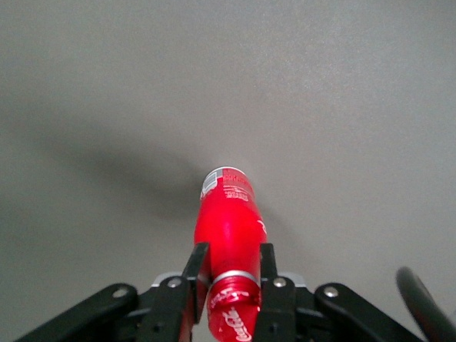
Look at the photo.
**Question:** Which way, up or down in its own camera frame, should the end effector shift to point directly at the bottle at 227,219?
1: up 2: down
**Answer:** 1: up

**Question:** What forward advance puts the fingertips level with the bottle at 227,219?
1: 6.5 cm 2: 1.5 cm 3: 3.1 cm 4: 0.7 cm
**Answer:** 3: 3.1 cm

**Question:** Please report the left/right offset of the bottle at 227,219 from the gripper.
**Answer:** left by 0.4 cm

